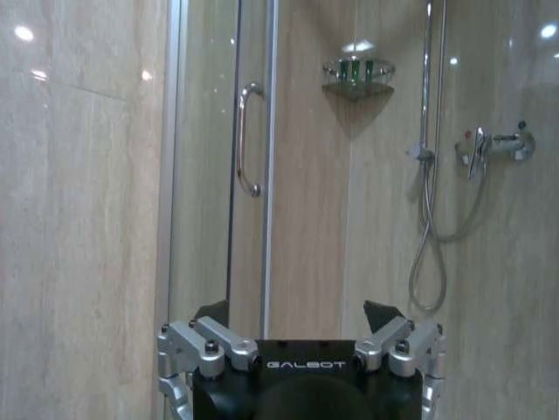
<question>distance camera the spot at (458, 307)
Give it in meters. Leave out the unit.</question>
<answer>0.983</answer>
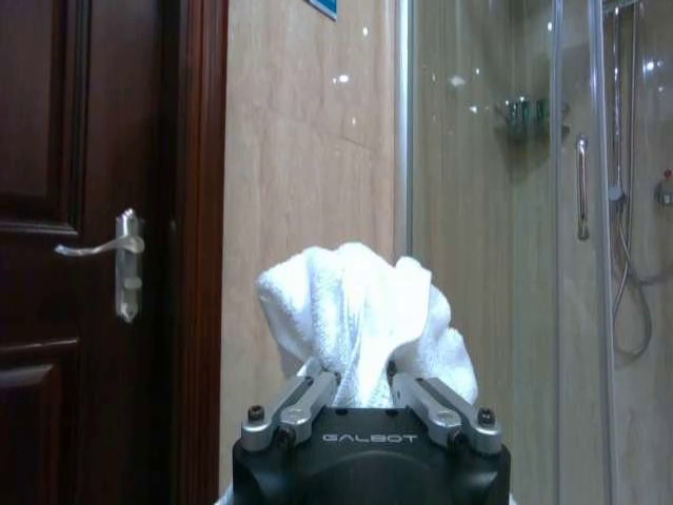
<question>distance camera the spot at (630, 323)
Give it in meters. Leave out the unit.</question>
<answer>1.199</answer>
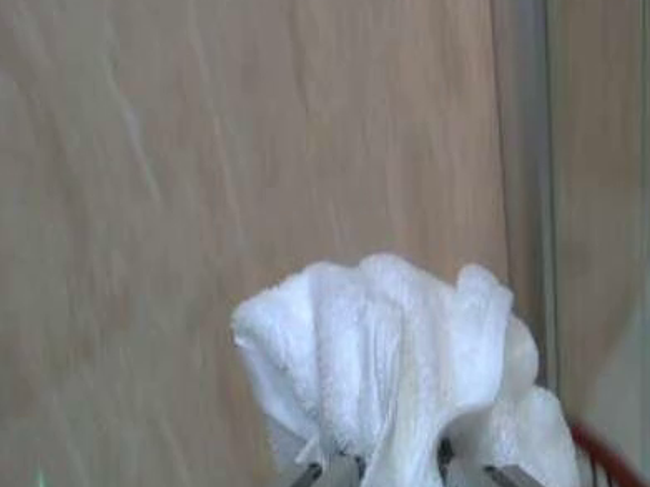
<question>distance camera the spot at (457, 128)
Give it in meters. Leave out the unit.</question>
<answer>0.478</answer>
